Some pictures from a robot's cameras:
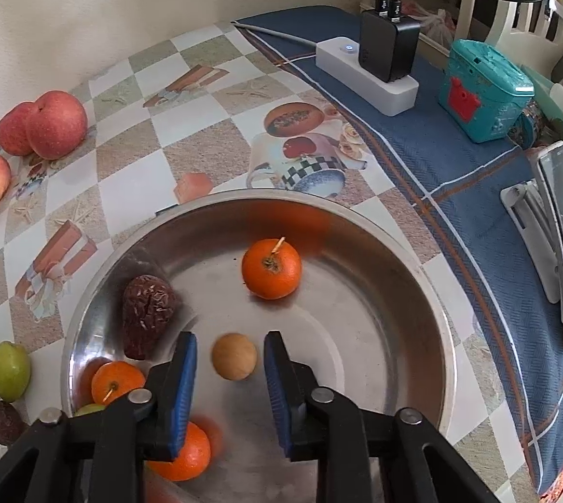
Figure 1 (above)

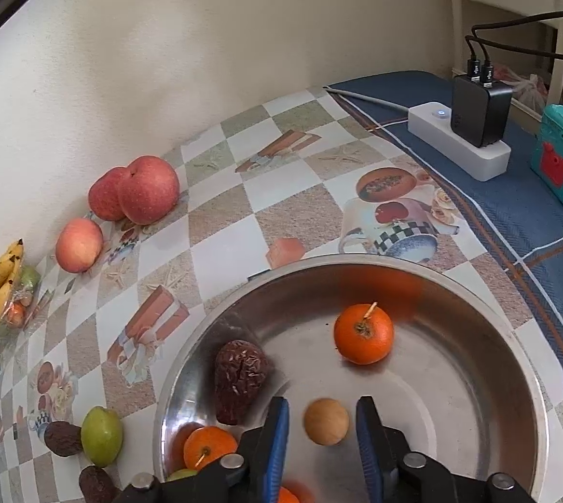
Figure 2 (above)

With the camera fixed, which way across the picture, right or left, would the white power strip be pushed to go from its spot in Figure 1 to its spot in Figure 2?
Right
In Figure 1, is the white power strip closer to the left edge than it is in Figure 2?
Yes
